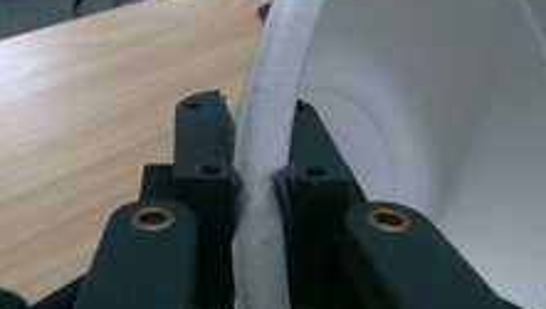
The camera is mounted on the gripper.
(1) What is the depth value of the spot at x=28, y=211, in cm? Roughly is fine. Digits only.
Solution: 32
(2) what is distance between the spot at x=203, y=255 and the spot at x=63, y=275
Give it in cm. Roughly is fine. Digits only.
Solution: 25
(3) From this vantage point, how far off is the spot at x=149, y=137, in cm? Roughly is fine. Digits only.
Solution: 39
